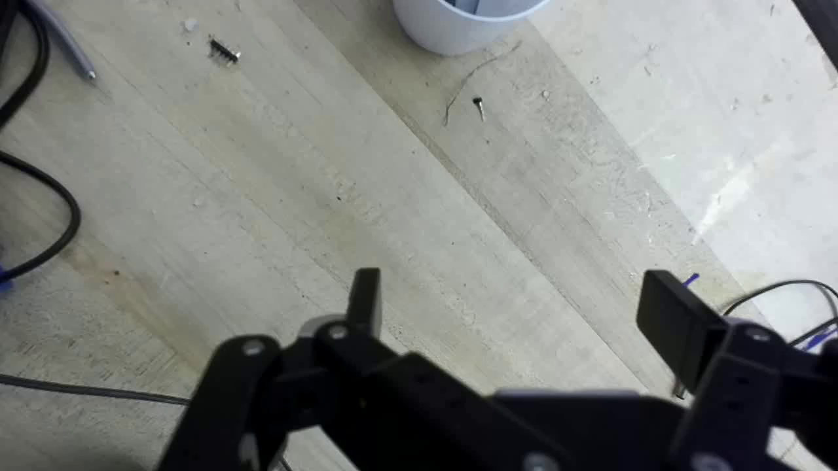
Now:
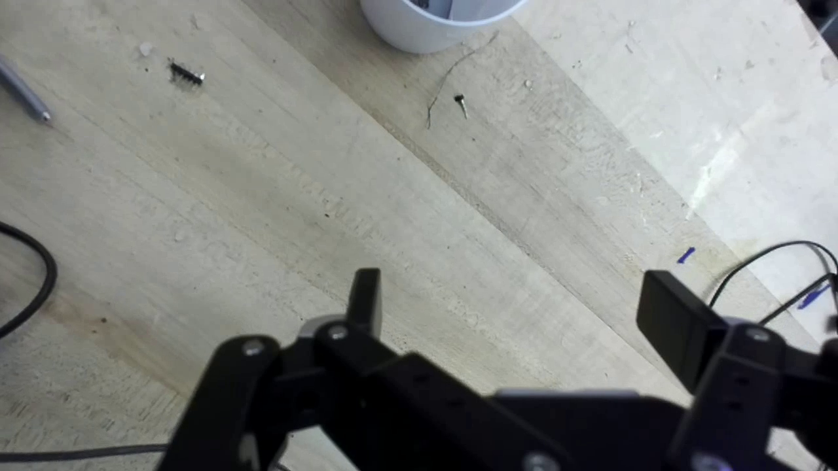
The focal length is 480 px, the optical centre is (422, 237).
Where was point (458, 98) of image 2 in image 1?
[476, 100]
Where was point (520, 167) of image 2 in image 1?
[530, 174]
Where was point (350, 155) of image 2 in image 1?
[367, 143]
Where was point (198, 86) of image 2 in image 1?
[233, 63]
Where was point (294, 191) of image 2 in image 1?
[311, 171]
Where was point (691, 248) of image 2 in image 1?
[695, 274]
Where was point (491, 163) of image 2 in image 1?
[503, 166]
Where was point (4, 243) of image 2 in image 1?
[37, 189]
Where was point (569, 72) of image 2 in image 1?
[586, 87]
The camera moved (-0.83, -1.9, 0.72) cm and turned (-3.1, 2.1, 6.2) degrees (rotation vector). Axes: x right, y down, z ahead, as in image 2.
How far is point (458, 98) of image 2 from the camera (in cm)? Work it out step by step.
Match in image 1: (476, 100)
Lens distortion: small
Without the rotation = (476, 100) rotated by (3.1, -2.1, -6.2) degrees = (442, 68)
Parallax in y = 68 − 98 = -30 px
Pixels from centre = 68 − 237 = -169 px
Depth = (focal length × move down − pixels from centre × move ahead) ÷ parallax = (480 × (-1.9) − (-169) × 0.72) ÷ (-30) = (-912 − (-121.68)) ÷ (-30) = -790.32 ÷ (-30) = 26.3 cm
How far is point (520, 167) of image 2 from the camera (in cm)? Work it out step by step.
Match in image 1: (530, 174)
Lens distortion: small
Without the rotation = (530, 174) rotated by (3.1, -2.1, -6.2) degrees = (504, 138)
Parallax in y = 138 − 167 = -29 px
Pixels from centre = 138 − 237 = -99 px
Depth = (focal length × move down − pixels from centre × move ahead) ÷ parallax = (480 × (-1.9) − (-99) × 0.72) ÷ (-29) = (-912 − (-71.28)) ÷ (-29) = -840.72 ÷ (-29) = 29.0 cm
